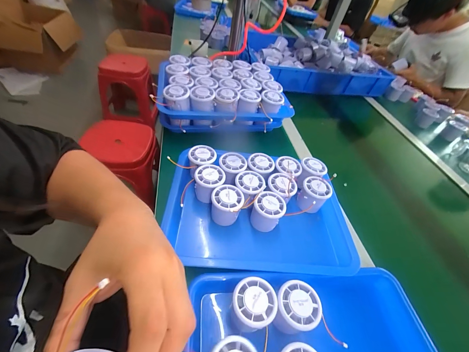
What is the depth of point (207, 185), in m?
0.402
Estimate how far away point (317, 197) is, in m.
0.420
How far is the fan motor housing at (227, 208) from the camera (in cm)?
40.3
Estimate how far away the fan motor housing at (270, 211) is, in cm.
40.5
